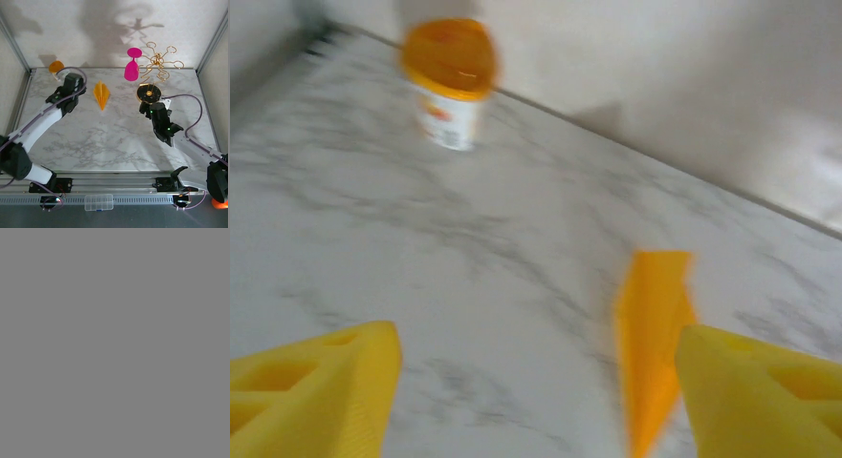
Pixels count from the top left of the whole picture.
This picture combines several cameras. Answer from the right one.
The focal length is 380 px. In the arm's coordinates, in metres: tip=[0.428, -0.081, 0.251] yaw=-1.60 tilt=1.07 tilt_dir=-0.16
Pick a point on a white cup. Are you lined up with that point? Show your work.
White cup: at (448, 86)
Where the gripper would land if lowered straight down: (470, 415)
Gap right in the image ≈ -0.053 m
Gap up in the image ≈ 0.258 m
Image right, in the arm's axes = (cos(yaw), sin(yaw)) = (cos(-1.60), sin(-1.60)) = (-0.029, -1.000)
Image up, in the arm's axes = (-sin(yaw), cos(yaw)) = (1.000, -0.029)
Move = gap right × image right + gap up × image up = -0.053 × (-0.029, -1.000) + 0.258 × (1.000, -0.029) = (0.260, 0.046) m
New position = tip + move = (0.428, -0.081) + (0.260, 0.046) = (0.688, -0.035) m
Length of the move = √(0.260² + 0.046²) = 0.264 m
Lined up (within 0.02 m)? 0.264 ≥ 0.02, so no
